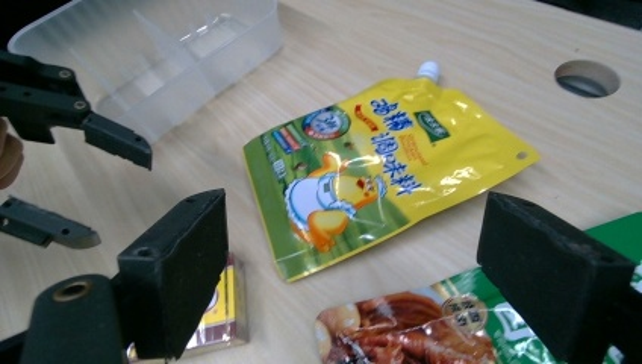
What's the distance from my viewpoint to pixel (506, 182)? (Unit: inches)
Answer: 9.9
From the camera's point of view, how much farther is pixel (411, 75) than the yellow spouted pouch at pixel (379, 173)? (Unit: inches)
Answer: 2.9
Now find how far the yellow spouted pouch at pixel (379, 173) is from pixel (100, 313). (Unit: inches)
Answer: 8.7
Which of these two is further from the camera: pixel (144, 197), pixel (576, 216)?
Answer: pixel (144, 197)
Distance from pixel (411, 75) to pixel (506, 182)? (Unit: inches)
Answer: 5.6
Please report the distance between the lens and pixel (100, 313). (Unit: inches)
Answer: 2.1
